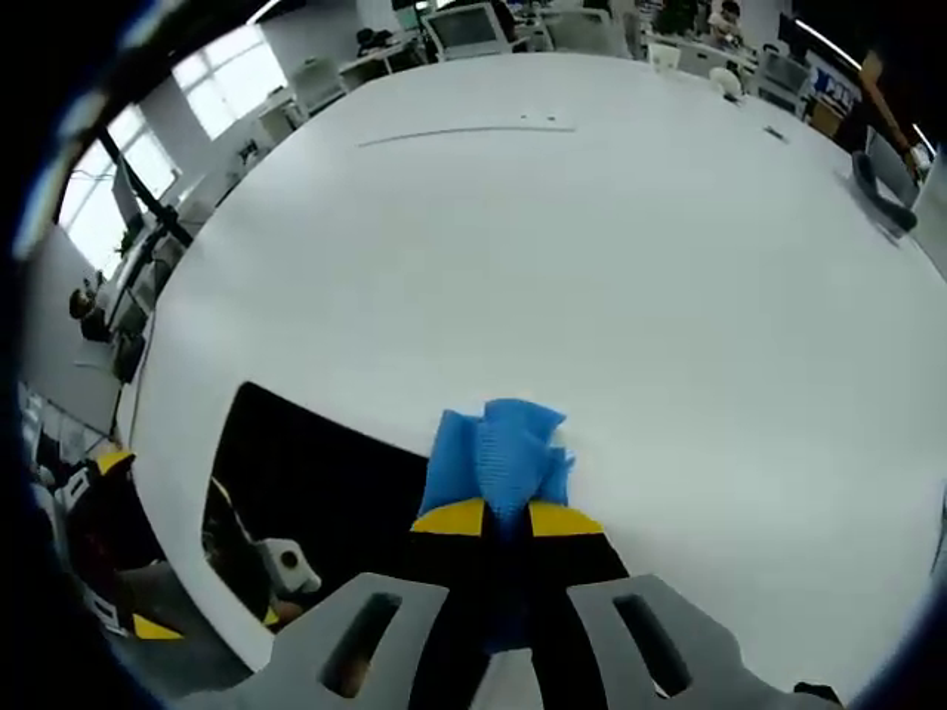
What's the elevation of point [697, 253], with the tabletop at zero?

0mm

